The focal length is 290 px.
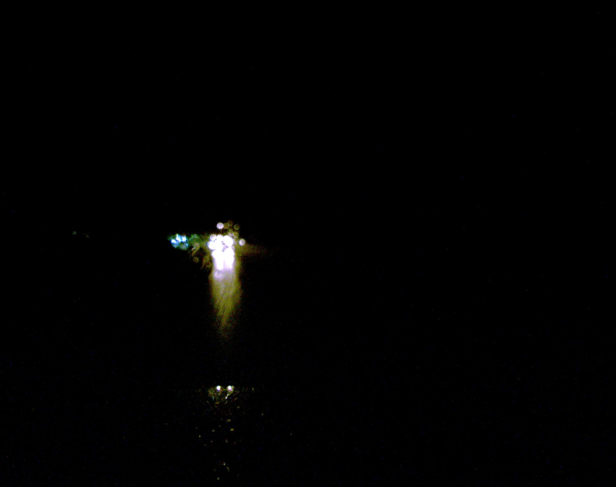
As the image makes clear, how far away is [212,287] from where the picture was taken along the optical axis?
903cm

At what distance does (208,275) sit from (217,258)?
27.4 feet

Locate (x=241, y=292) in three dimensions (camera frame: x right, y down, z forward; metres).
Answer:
(-1.89, 1.39, 8.15)

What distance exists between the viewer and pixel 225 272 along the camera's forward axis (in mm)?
12596

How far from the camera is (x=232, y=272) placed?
12.2 meters

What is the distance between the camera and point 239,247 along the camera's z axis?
31911 mm

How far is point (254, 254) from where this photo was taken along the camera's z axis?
2169 cm

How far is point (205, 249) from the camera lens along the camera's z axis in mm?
31238

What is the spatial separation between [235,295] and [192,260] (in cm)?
944

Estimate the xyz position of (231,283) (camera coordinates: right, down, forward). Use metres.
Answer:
(-2.58, 1.36, 9.77)

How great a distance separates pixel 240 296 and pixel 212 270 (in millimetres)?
6079

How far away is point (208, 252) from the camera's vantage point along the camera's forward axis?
2540 cm

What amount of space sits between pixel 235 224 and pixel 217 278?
40.8 metres

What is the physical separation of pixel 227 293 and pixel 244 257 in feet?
40.4

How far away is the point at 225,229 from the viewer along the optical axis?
55.4 meters

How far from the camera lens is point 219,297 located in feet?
24.8

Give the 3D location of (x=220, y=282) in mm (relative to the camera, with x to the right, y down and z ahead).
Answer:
(-3054, 1376, 10002)

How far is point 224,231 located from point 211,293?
158ft
